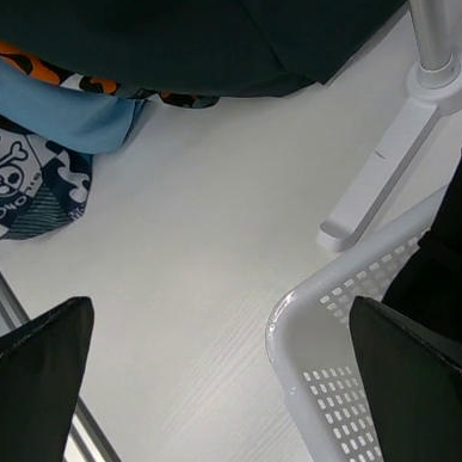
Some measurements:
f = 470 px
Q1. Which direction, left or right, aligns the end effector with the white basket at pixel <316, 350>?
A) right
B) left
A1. A

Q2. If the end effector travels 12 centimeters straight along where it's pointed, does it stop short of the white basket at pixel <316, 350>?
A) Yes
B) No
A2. B

